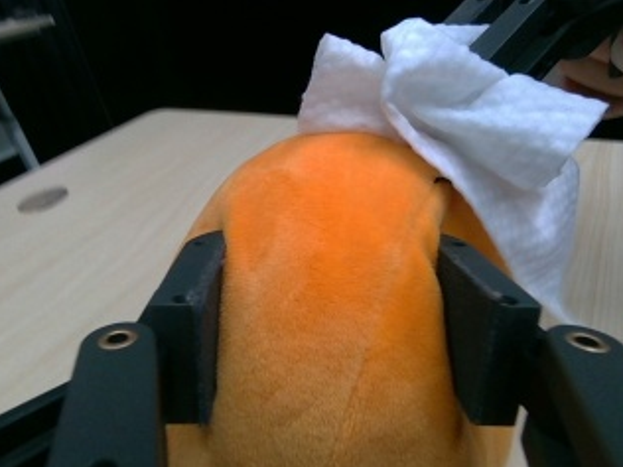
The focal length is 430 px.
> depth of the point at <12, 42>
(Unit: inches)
61.7 in
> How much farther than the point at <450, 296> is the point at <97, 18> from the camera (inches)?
47.2 in
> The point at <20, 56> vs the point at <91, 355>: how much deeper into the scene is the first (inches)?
61.6 in
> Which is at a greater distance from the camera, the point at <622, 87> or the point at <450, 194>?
the point at <622, 87>
